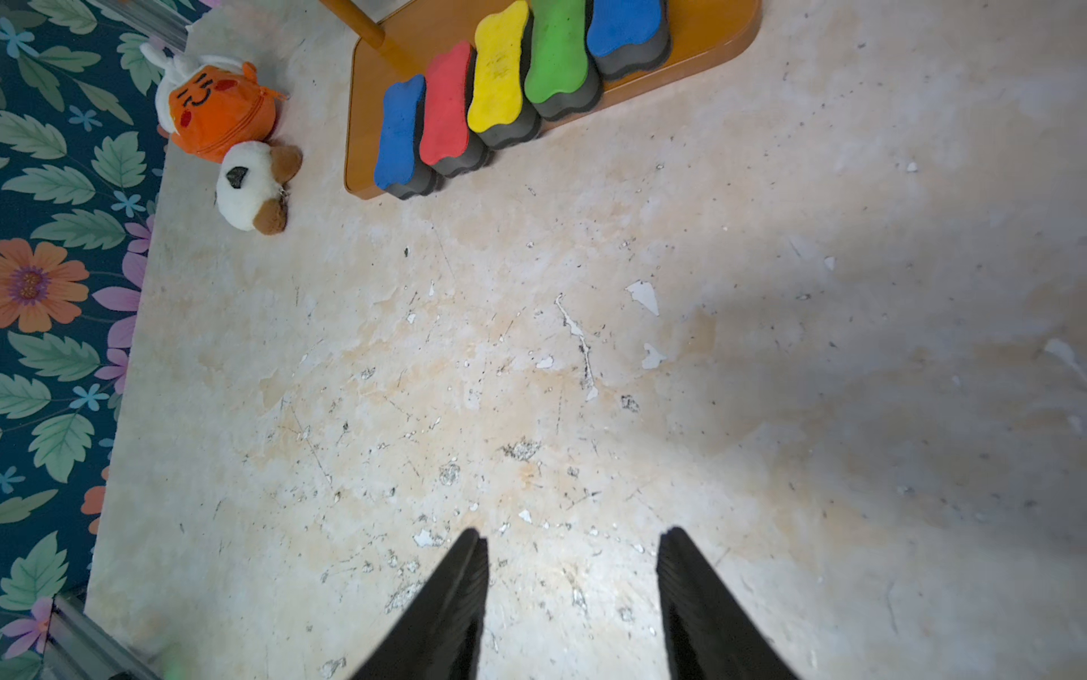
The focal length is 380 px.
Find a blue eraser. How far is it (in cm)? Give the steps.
Location: (628, 41)
Edge pixels: (587, 39), (670, 39)
Size in the image = 670 - 587 = 83 px
True size: about 3.9 cm
Distance = focal length * true size / size in the image = 380 * 3.9 / 83 = 17.9 cm
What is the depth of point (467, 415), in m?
0.228
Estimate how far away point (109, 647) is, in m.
0.390
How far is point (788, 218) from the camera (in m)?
0.164
